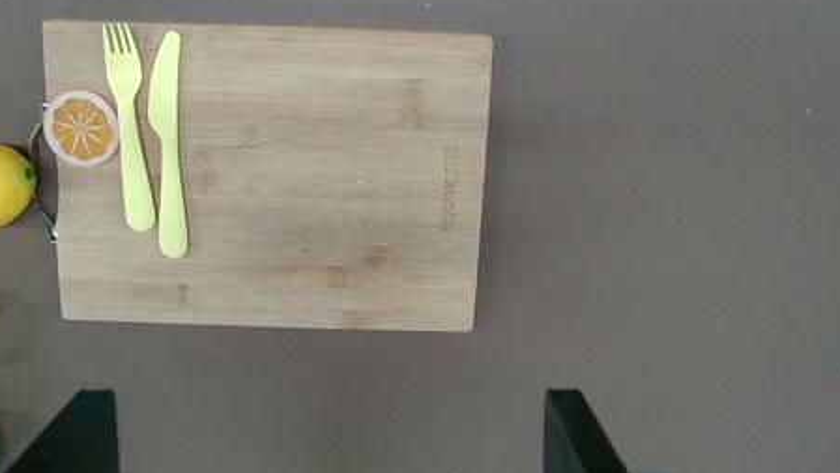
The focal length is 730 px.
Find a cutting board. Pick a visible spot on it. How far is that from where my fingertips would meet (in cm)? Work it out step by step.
Where the fingertips would meet: pixel (332, 405), depth ≈ 16.4 cm
Cutting board: pixel (317, 180), depth ≈ 55.3 cm
Ahead = object depth - fingertip depth = 55.3 - 16.4 = 38.9 cm
Right of the fingertips ≈ -3.6 cm
Down from the fingertips ≈ -2.5 cm
Total distance = √(ahead² + right² + down²) = √(38.9² + (-3.6)² + (-2.5)²) = 39.1 cm
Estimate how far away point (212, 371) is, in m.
0.597
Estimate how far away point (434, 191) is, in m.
0.556
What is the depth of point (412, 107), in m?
0.542
